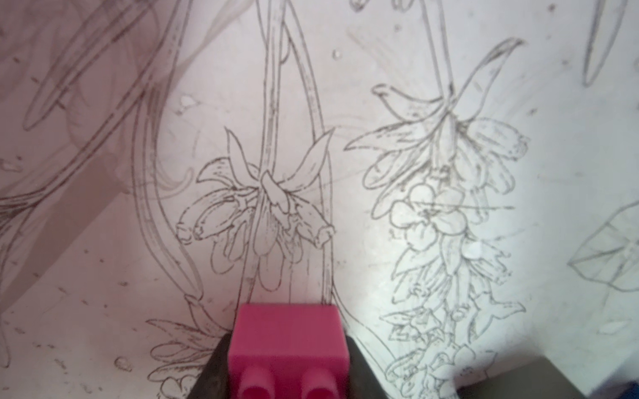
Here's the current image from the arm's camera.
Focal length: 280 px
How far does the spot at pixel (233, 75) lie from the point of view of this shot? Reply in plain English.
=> About 71 millimetres from the camera.
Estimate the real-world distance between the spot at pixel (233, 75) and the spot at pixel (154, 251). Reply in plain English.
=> Around 55 millimetres.
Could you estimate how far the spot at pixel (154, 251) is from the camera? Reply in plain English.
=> 83 millimetres, roughly.
